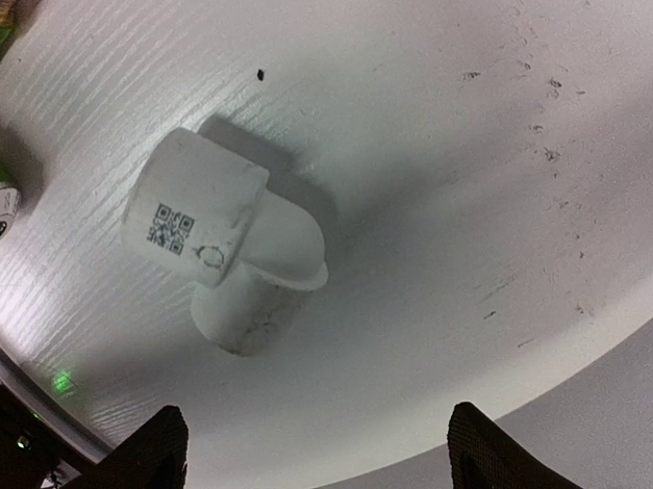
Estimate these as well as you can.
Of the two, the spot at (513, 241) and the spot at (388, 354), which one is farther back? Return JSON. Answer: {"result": "spot at (388, 354)"}
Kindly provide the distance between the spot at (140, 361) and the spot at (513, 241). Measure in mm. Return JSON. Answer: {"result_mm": 171}
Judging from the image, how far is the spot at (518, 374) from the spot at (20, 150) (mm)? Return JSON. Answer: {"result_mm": 249}
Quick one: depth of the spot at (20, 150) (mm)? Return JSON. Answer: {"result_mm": 102}
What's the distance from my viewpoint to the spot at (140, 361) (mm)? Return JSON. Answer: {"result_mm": 148}
